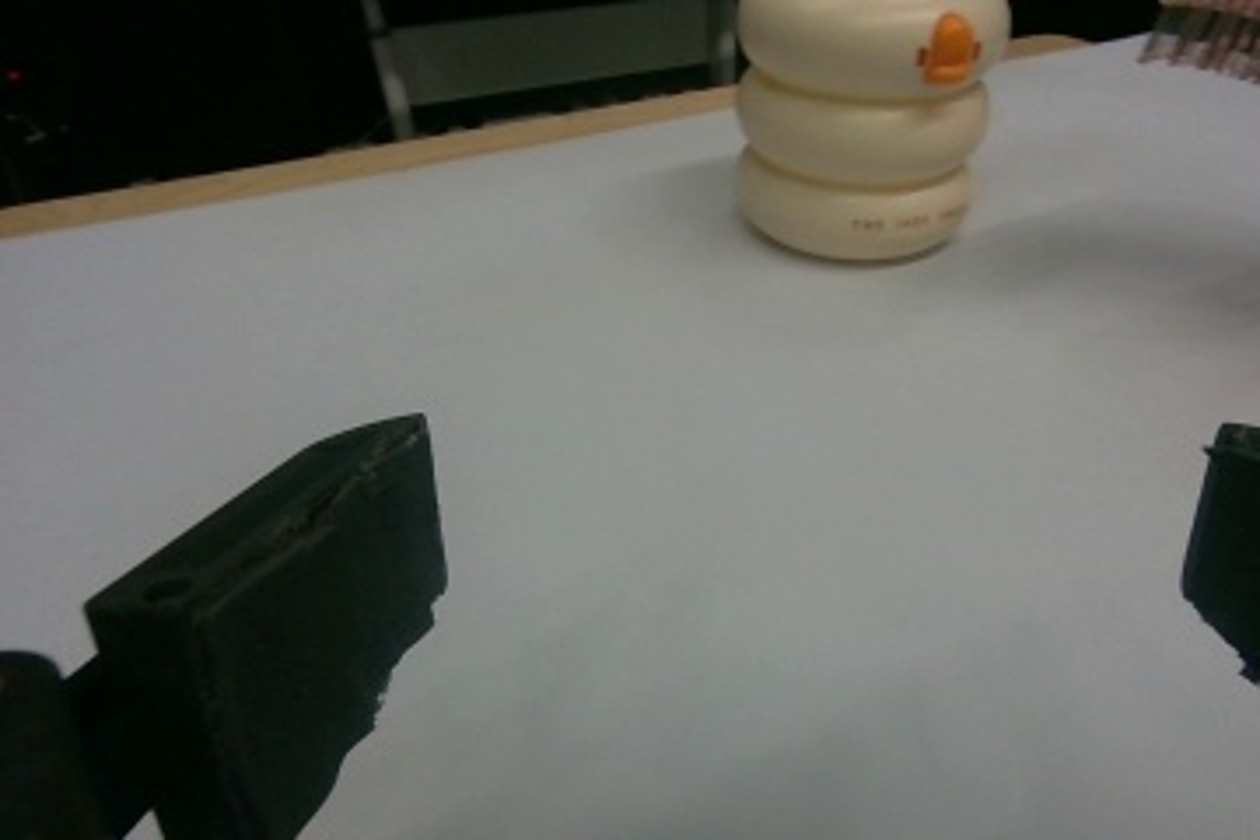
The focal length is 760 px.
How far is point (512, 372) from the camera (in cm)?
25.3
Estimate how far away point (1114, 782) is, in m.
0.154
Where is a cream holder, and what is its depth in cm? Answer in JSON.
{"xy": [866, 131], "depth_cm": 27.4}
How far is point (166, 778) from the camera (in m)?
0.058
